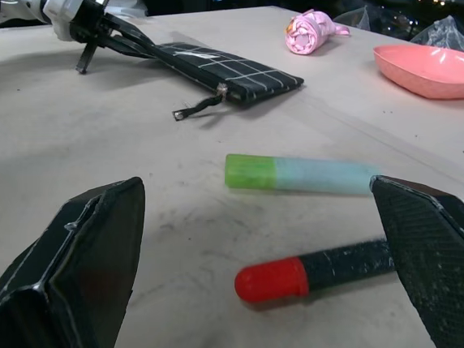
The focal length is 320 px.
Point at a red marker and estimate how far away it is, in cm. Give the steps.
Location: (299, 275)
Edge pixels: (310, 254), (317, 289)
Span in pixels = sqrt((317 - 310)**2 + (289 - 254)**2) = 36 px
Actual span ~ 1.7 cm
Distance = focal length * actual span / span in pixels = 320 * 1.7 / 36 = 15.1 cm
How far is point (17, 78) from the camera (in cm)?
37.9
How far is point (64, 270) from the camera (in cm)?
5.7
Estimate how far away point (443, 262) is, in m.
0.068
